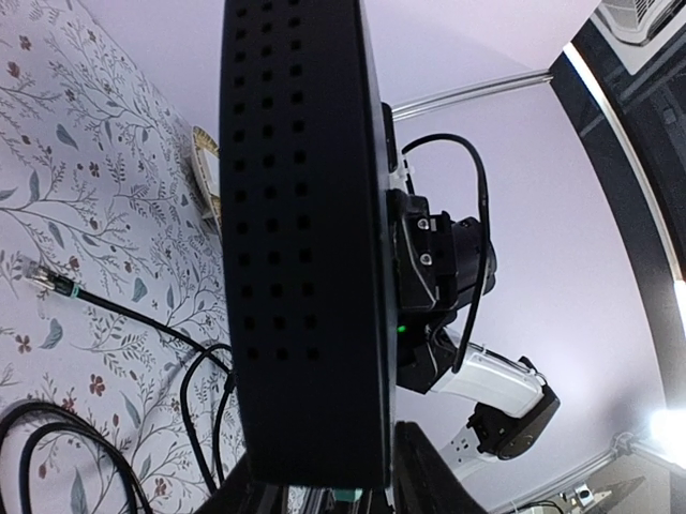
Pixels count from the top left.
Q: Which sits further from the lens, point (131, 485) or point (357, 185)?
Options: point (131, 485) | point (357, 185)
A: point (131, 485)
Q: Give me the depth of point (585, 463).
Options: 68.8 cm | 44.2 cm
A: 68.8 cm
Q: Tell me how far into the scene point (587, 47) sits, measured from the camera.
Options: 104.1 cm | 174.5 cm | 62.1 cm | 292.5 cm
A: 174.5 cm
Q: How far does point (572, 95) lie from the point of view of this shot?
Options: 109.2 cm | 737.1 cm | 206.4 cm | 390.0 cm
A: 206.4 cm
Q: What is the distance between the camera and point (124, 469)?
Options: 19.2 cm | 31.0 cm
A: 19.2 cm
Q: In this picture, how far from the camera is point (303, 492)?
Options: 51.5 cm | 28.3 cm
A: 51.5 cm
